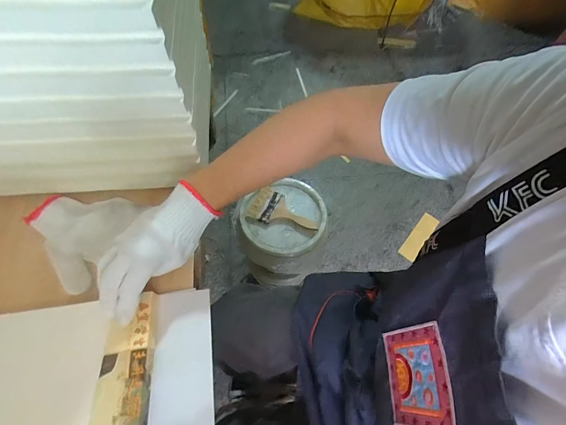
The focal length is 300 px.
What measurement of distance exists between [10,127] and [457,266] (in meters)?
0.485

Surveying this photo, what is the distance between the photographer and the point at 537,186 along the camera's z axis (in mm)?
205

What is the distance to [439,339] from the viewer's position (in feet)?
0.819

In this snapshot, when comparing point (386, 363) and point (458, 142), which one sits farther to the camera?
point (386, 363)

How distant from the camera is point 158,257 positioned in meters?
0.330

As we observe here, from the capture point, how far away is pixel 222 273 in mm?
1237

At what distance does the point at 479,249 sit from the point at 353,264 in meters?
1.081

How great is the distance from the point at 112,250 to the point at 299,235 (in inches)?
21.31

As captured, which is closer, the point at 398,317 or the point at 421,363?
the point at 421,363

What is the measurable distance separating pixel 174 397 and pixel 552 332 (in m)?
0.340

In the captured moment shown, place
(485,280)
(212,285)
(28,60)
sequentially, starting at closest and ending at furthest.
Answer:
(485,280) < (28,60) < (212,285)

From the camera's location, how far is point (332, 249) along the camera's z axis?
1.307m

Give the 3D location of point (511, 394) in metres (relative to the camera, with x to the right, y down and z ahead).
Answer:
(0.147, 0.117, 0.194)

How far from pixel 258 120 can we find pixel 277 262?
1069 mm

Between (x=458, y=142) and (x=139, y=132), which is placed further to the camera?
(x=139, y=132)

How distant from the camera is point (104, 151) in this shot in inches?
15.20

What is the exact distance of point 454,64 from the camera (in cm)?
197.2

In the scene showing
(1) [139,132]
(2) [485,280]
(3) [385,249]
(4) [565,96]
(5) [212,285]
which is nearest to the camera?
(4) [565,96]

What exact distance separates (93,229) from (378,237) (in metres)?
1.163

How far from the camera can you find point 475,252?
23.5cm

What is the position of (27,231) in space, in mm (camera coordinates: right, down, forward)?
(-348, 26, 411)

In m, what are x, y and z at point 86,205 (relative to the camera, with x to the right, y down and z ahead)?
(-0.279, -0.010, 0.430)

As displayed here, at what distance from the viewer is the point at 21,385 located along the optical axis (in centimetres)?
32.8
